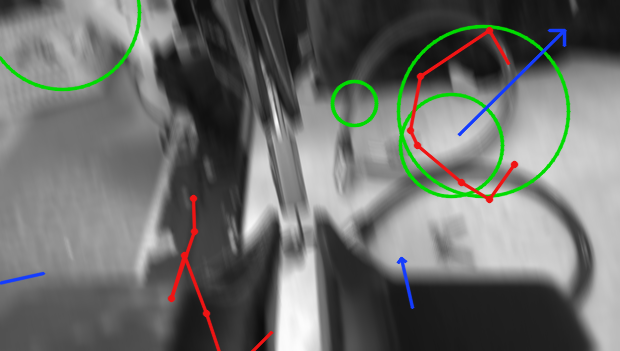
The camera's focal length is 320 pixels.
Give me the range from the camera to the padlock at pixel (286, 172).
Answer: 11.9 centimetres
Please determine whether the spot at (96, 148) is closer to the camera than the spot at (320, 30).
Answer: no
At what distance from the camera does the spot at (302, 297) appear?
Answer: 34.0 centimetres
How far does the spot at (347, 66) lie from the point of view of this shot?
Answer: 43.6 centimetres
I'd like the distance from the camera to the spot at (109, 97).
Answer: 60.5 centimetres
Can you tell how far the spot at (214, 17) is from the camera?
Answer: 16.5 centimetres
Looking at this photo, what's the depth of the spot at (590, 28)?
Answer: 38.0 centimetres
